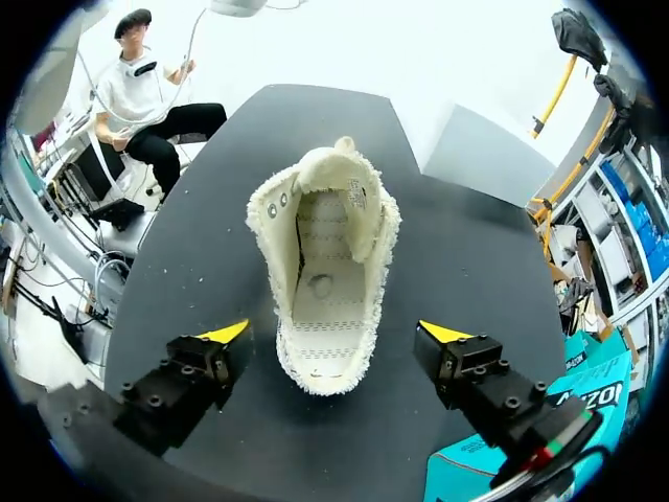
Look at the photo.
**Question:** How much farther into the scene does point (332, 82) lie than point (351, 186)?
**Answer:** 946 mm.

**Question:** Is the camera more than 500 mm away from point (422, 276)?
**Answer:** No.

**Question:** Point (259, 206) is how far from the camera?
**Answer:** 130 mm.

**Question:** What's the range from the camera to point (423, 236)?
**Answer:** 265 mm.

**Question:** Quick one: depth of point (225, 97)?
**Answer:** 1245 mm.

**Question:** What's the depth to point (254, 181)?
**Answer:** 274 mm.

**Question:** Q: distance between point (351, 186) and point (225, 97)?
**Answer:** 1797 mm.

